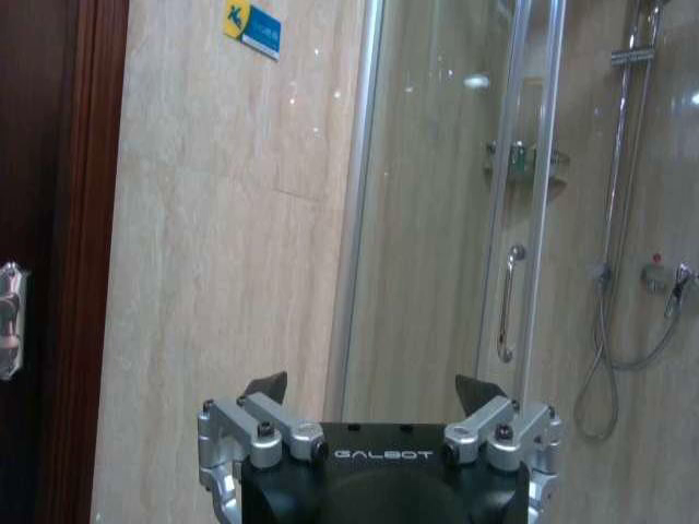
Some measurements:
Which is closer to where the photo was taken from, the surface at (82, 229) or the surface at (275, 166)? The surface at (82, 229).
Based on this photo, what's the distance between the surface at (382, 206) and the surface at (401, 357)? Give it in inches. 10.6 inches.
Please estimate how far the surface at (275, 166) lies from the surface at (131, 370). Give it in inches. 15.8 inches.
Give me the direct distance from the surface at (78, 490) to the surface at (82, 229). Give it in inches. 12.2 inches.
